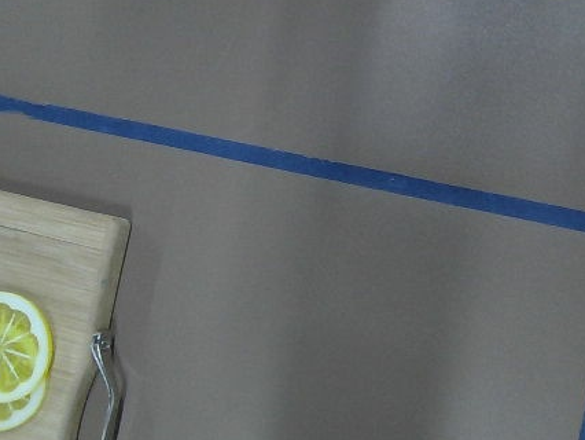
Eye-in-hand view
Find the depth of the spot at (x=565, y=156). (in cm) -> approx. 30.8 centimetres
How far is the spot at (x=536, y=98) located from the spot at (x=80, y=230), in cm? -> approx. 24.9 centimetres
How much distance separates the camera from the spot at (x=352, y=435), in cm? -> approx. 32.7 centimetres
